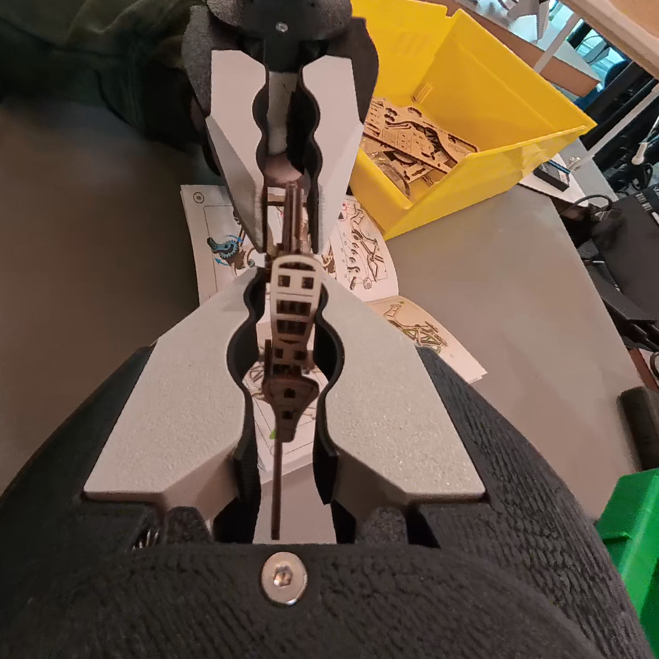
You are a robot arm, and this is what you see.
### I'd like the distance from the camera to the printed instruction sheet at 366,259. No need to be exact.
around 30cm

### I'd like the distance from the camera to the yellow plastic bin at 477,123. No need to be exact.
around 49cm

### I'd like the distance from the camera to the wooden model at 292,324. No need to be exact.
around 12cm

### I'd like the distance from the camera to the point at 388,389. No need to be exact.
around 9cm

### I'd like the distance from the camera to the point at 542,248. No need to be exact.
around 46cm

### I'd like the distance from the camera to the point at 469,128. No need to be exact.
around 50cm

